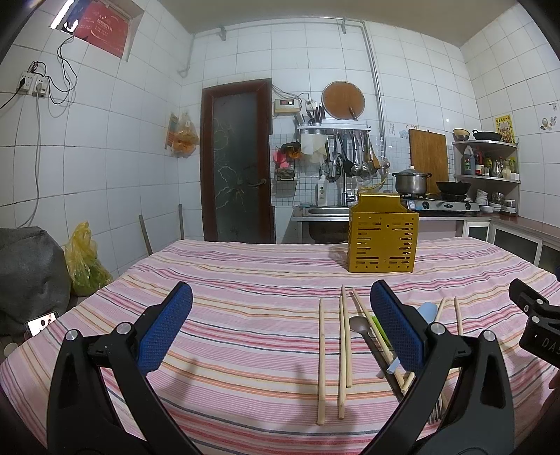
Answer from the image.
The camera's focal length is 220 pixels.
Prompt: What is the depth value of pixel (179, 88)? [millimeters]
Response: about 1627mm

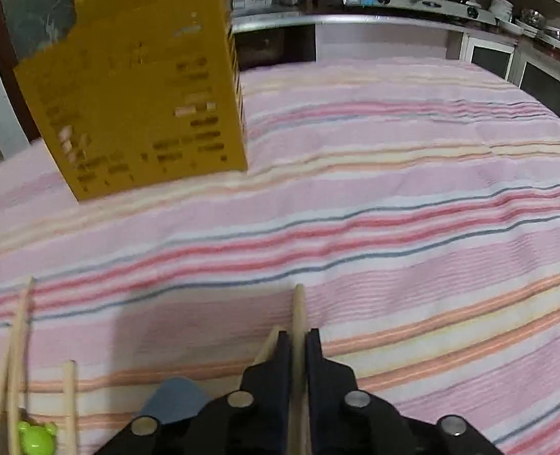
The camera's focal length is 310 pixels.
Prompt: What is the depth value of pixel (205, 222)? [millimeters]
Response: about 185mm

